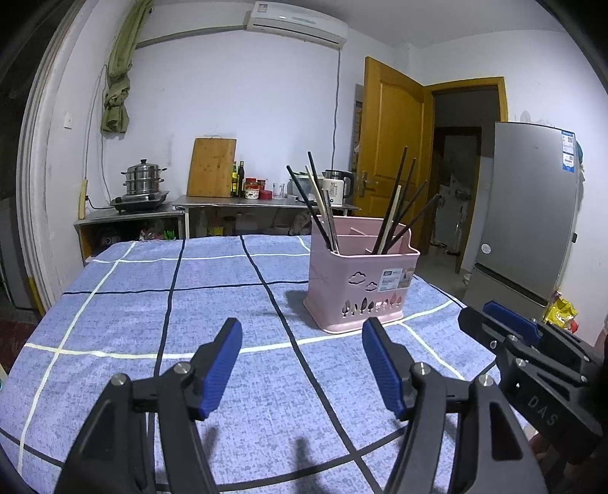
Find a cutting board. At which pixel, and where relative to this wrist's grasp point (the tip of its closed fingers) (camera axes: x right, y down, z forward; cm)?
(211, 167), offset (-62.7, -69.1, 133.4)

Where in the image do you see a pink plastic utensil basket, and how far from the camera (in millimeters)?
(363, 283), 289 millimeters

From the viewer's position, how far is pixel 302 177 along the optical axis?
1546 millimetres

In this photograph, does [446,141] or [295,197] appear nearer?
[295,197]

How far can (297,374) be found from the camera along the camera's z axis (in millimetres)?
225

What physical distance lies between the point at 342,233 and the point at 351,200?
4.500 feet

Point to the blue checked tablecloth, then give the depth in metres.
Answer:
[212,288], 0.373 metres

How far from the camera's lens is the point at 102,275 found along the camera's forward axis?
35.1 cm

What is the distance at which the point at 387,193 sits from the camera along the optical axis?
1.697m

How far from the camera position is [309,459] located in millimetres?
134

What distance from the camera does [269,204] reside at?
1341 millimetres

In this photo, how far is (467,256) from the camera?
252.3 cm

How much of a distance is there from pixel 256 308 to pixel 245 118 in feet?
5.335

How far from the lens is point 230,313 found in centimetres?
31.7

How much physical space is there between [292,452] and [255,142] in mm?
1788

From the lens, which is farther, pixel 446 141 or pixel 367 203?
pixel 446 141

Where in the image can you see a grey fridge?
(532, 212)

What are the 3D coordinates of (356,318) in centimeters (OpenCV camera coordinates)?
(7.8, 7.9, 31.1)

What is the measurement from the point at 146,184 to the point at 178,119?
22.90 inches

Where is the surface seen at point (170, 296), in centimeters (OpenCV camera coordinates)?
(-20.8, 5.8, 33.1)

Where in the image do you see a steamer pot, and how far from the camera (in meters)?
(144,182), 1.108 meters

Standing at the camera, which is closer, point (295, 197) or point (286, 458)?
point (286, 458)
